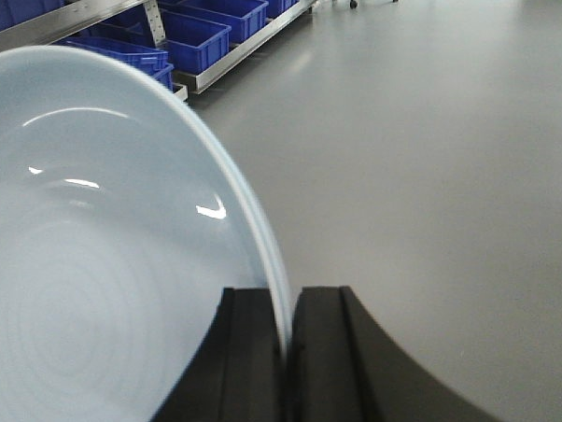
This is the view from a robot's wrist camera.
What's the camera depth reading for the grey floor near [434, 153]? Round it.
6 feet.

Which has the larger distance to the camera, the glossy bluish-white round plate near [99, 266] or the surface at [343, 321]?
The glossy bluish-white round plate near [99, 266].

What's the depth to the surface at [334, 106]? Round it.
7 feet.

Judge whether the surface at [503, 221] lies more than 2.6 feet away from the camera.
Yes.

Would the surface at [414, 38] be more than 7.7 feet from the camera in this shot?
Yes.

